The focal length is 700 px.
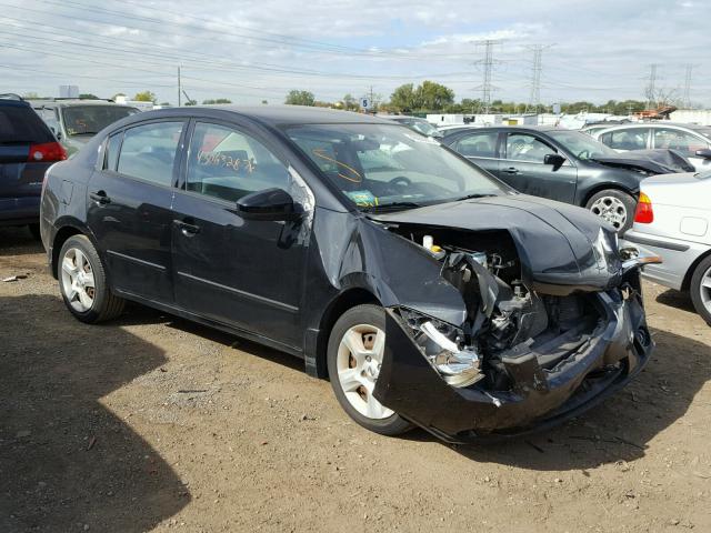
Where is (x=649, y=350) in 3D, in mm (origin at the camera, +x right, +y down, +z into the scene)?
(1757, 501, 4207)

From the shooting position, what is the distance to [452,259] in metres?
3.43

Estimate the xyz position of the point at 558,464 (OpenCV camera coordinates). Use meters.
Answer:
(1.02, 1.00, 3.54)

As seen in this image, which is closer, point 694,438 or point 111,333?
point 694,438

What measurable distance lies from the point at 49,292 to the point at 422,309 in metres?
4.45

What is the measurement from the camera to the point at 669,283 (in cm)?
593

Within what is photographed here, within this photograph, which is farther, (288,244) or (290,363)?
(290,363)

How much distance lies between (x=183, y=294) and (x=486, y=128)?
7352mm

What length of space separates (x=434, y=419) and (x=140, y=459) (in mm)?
1486

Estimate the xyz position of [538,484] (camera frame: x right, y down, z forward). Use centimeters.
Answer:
(87, 104, 335)

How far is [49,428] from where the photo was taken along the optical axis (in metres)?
3.85

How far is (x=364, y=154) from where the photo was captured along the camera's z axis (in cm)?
443

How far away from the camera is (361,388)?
384cm

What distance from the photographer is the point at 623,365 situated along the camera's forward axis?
12.9 feet

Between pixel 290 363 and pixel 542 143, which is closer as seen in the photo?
pixel 290 363

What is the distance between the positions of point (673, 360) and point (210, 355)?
3.25 meters

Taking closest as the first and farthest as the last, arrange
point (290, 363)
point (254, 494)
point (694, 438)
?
point (254, 494), point (694, 438), point (290, 363)

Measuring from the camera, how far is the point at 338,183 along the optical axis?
4.05 m

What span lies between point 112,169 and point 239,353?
66.9 inches

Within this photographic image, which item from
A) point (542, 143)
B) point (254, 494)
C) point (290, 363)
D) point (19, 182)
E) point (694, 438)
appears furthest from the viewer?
point (542, 143)

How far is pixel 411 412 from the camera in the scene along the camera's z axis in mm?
3385

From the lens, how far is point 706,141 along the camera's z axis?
12.8 metres

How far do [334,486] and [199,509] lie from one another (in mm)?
626
